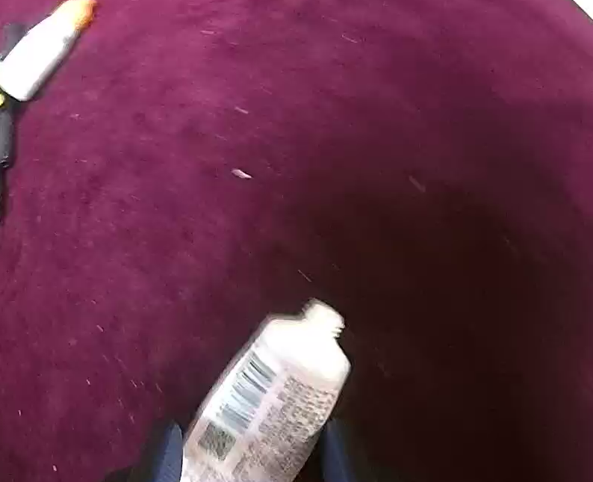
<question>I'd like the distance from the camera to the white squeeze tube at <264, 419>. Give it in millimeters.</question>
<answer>111mm.</answer>
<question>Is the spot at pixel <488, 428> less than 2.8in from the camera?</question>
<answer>No.</answer>
